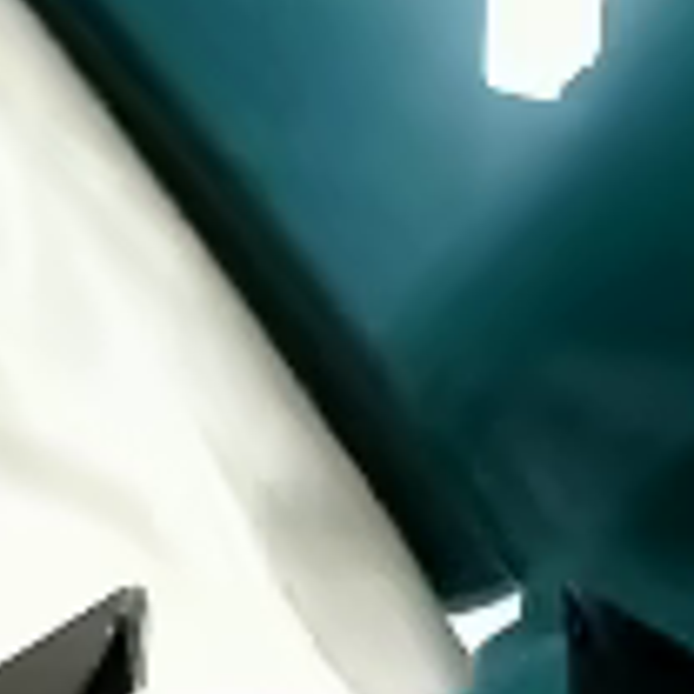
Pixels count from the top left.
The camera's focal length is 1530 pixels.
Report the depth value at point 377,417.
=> About 14.8cm.
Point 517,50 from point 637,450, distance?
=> About 3.9cm.
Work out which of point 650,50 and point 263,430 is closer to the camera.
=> Point 650,50.
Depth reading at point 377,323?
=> About 14.3cm.
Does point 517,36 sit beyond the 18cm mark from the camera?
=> Nope.
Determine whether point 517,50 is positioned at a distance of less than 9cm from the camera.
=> Nope.
